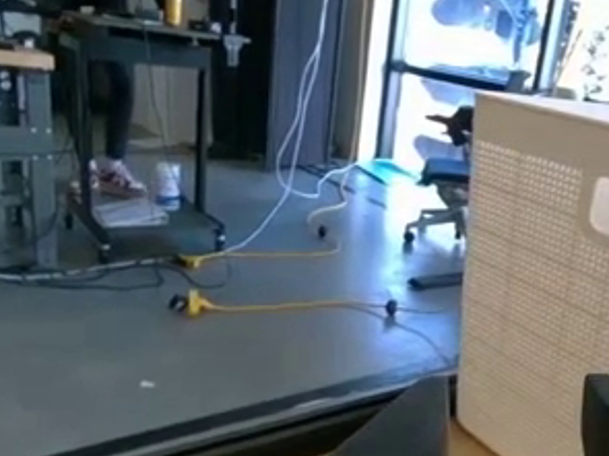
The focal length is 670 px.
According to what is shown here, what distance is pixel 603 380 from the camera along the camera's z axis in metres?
0.092

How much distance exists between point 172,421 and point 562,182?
5.816 ft

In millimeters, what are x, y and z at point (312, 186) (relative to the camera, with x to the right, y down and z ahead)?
(75, -274, 4638)

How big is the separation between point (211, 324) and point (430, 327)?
2.778 ft

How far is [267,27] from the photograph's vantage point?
460.1 centimetres

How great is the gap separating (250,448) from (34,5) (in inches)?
113.21

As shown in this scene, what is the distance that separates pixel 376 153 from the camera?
5.220 metres

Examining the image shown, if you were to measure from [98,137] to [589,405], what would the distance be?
11.937ft

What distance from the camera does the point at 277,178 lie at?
4.780 metres

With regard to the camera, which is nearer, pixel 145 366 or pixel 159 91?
pixel 145 366

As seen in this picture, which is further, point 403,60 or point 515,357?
point 403,60

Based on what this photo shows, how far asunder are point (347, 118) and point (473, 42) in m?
1.112

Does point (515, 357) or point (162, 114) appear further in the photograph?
point (162, 114)

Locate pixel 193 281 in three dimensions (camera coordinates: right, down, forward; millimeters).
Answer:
(-447, 229, 2930)

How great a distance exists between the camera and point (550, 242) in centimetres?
32.5

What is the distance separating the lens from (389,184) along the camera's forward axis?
4.857 metres

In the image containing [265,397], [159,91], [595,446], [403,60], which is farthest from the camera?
[403,60]

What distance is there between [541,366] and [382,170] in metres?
4.741

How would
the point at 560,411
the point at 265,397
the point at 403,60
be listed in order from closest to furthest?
the point at 560,411 → the point at 265,397 → the point at 403,60

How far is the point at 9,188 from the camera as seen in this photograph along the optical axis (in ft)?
10.404

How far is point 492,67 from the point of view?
426.0 cm

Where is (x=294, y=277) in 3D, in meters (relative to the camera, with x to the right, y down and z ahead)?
(-0.035, 0.223, 3.043)

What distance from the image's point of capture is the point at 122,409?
6.478ft
